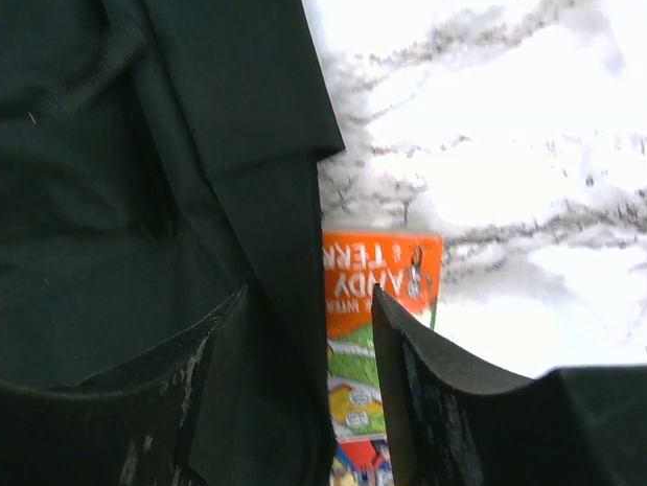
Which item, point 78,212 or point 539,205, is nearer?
point 78,212

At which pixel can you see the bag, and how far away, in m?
[262,131], 0.151 m

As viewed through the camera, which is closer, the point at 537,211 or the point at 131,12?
the point at 131,12

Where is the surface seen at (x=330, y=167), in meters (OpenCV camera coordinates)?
(0.004, -0.036, 0.198)

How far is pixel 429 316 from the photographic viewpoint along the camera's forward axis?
0.601ft

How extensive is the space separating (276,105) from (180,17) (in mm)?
47

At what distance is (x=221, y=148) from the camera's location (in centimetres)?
15.0

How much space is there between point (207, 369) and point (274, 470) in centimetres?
10.0

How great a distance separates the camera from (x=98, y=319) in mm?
175

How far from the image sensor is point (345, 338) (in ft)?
0.602

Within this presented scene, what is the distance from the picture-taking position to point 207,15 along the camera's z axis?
0.150 meters

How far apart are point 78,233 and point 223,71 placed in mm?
87

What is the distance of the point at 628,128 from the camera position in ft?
0.630

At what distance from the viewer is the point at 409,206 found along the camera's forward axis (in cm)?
20.0

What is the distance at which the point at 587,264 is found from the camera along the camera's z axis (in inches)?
7.96

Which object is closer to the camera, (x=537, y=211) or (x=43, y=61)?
(x=43, y=61)

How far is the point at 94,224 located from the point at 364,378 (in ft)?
0.430

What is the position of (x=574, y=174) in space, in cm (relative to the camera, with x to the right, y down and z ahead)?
(12.1, -3.3, 19.6)
